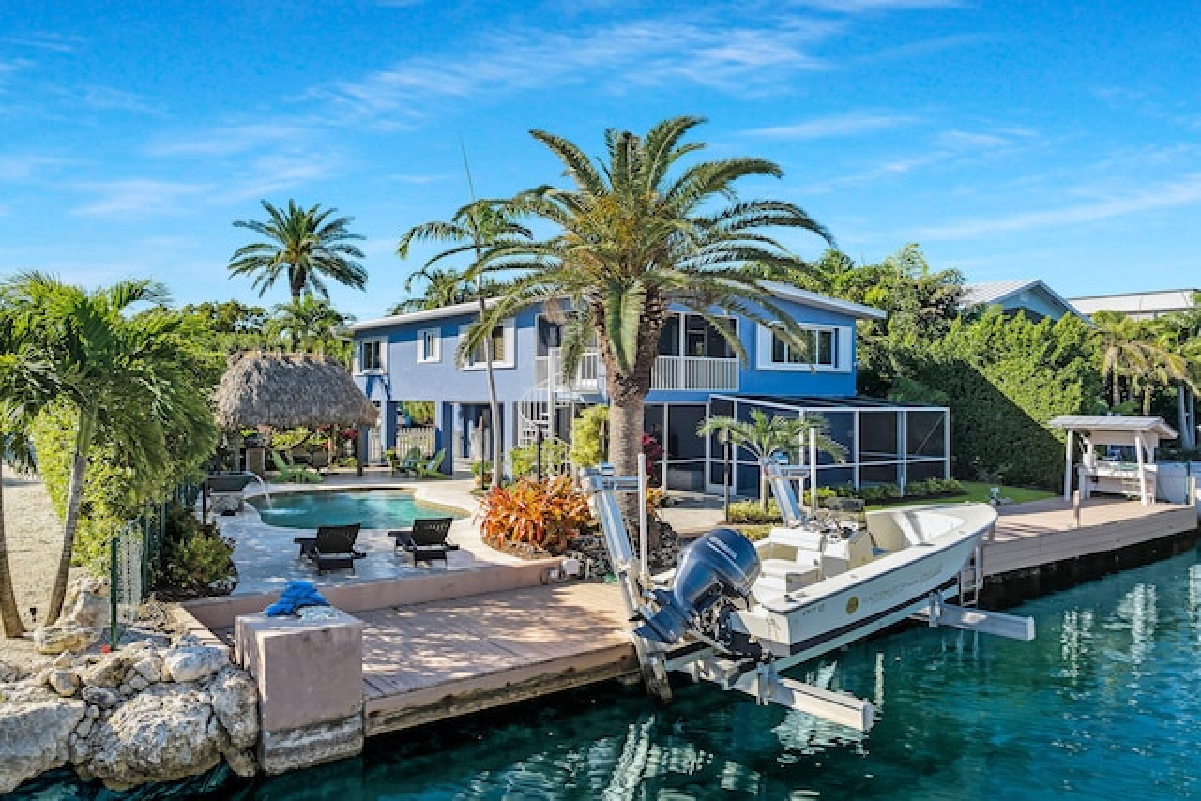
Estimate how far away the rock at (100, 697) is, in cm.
810.2
